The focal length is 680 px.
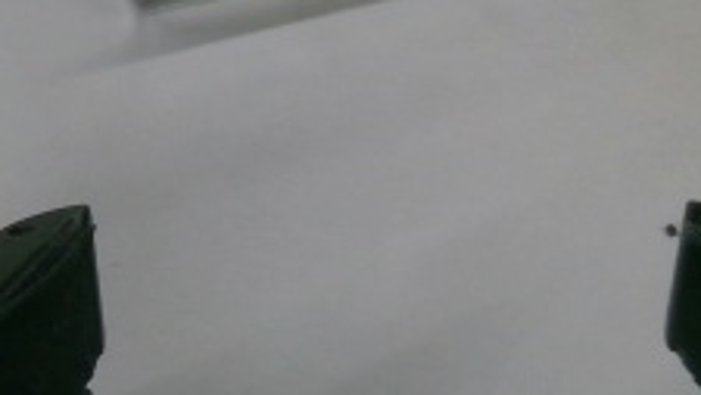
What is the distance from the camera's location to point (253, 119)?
0.171 m

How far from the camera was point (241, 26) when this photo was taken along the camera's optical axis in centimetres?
19.3

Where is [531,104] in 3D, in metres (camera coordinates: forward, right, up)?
(0.193, 0.050, 0.026)

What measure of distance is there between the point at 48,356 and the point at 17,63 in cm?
12.0

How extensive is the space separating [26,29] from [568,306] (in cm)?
15.5

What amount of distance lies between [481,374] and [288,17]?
0.117 m

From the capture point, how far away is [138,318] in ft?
0.434

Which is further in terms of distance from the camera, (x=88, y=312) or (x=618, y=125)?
(x=618, y=125)

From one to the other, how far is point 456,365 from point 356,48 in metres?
0.098

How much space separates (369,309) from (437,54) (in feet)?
0.295

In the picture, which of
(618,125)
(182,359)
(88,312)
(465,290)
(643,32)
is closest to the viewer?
(88,312)

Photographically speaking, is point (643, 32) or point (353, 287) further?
point (643, 32)

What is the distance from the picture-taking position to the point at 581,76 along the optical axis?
0.204 meters

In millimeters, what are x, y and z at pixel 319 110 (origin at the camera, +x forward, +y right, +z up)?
(177, -8, 23)

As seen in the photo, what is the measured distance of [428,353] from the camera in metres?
0.138

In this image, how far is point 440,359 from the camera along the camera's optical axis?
138 mm

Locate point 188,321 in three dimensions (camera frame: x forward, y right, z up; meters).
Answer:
(0.134, -0.033, -0.025)

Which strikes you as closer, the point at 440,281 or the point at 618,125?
the point at 440,281

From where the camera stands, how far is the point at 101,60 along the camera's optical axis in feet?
0.576

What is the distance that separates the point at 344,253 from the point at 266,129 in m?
0.041

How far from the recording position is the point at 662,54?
0.716 ft

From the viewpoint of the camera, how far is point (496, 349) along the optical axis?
142 millimetres

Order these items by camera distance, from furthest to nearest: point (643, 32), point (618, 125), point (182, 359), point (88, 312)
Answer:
point (643, 32), point (618, 125), point (182, 359), point (88, 312)
